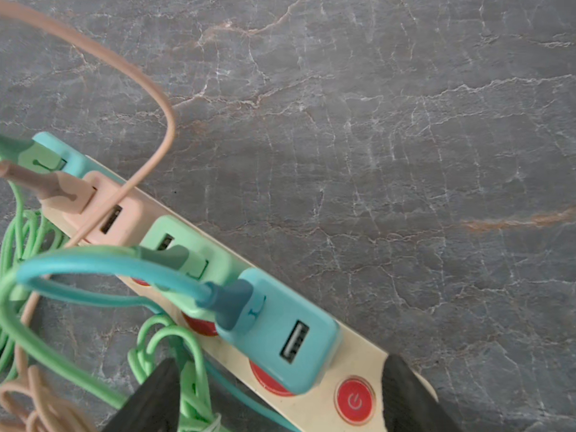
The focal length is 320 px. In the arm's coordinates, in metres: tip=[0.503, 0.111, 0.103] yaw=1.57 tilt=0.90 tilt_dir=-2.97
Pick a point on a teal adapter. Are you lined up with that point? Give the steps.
Teal adapter: pixel (286, 328)
Going straight down, the gripper lands at: (281, 377)
Offset right in the image ≈ 0.002 m
Offset up in the image ≈ 0.014 m
Image right, in the arm's axes = (cos(yaw), sin(yaw)) = (cos(1.57), sin(1.57)) = (0.001, 1.000)
Image up, in the arm's axes = (-sin(yaw), cos(yaw)) = (-1.000, 0.001)
Move = offset right · image right + offset up · image up = 0.002 · (0.001, 1.000) + 0.014 · (-1.000, 0.001) = (-0.014, 0.002) m
Goal = tip + move = (0.503, 0.111) + (-0.014, 0.002) = (0.489, 0.113) m
Distance to move = √((-0.014)² + 0.002²) = 0.014 m
Lined up (within 0.02 m)? 0.014 < 0.02, so yes
